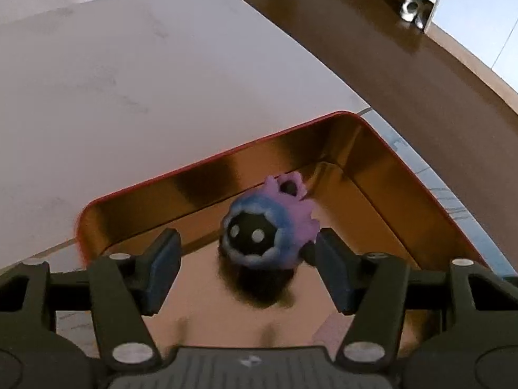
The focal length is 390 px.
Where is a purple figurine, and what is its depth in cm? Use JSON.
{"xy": [268, 225], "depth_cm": 19.6}
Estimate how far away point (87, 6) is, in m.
0.416
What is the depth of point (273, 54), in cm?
38.9
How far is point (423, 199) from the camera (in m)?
0.211
